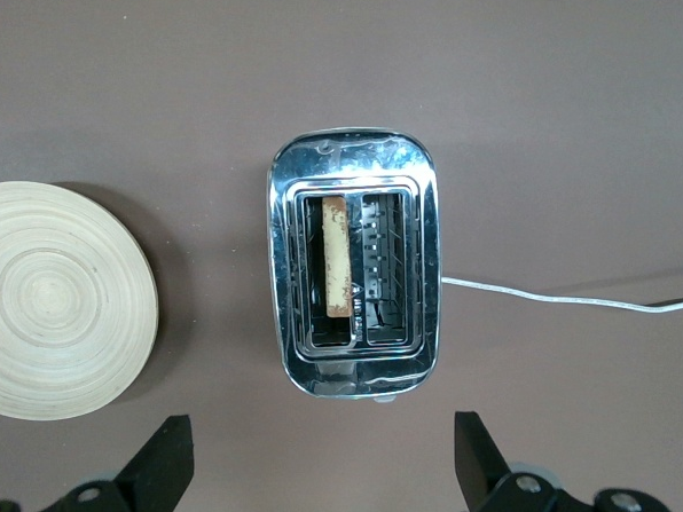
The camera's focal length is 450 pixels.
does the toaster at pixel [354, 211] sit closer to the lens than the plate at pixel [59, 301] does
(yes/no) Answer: yes
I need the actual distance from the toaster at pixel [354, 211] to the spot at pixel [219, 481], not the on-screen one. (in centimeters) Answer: It comes to 47.3 centimeters.
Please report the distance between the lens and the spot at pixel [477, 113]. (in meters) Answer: Roughly 0.553 meters from the viewpoint.
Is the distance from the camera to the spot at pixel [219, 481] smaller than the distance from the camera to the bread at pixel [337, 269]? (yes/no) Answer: no
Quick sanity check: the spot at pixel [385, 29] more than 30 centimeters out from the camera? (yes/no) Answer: yes
